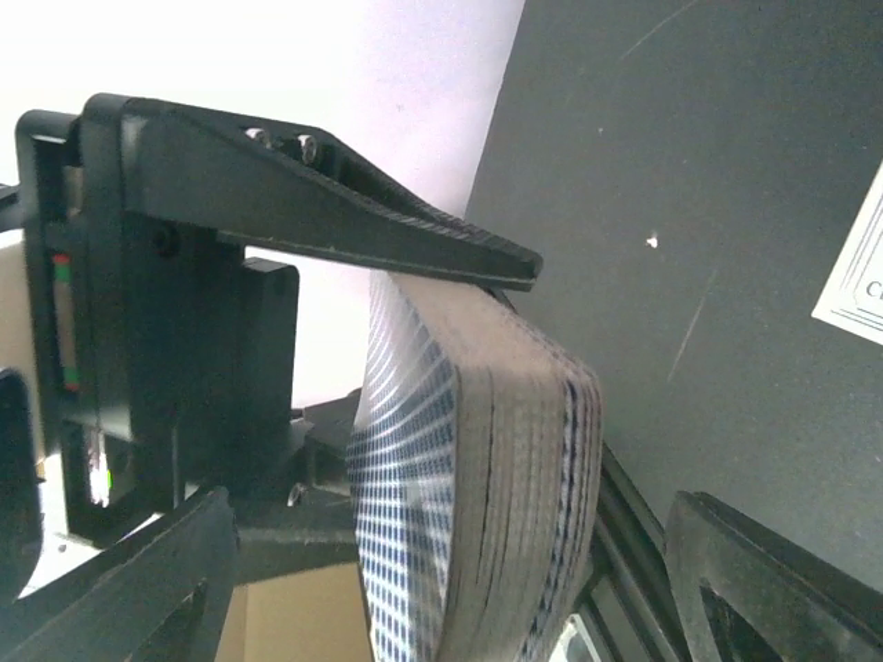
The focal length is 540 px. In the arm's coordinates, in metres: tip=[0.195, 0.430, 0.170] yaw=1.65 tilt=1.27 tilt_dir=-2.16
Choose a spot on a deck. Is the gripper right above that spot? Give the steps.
Deck: at (469, 469)
Spot straight below the gripper: right of the image
Gap right in the image ~ 0.027 m, ignoring height (the point only appears left of the landing spot because of the viewpoint)
Gap up in the image ~ 0.011 m
Image right, in the arm's axes = (cos(yaw), sin(yaw)) = (cos(1.65), sin(1.65)) = (-0.079, 0.997)
Image up, in the arm's axes = (-sin(yaw), cos(yaw)) = (-0.997, -0.079)
Move = gap right * image right + gap up * image up = 0.027 * (-0.079, 0.997) + 0.011 * (-0.997, -0.079) = (-0.013, 0.026) m
Target = tip + move = (0.195, 0.430) + (-0.013, 0.026) = (0.182, 0.456) m
Length of the move = sqrt((-0.013)**2 + 0.026**2) = 0.029 m
Lined up (within 0.02 m)? 0.029 >= 0.02, so no
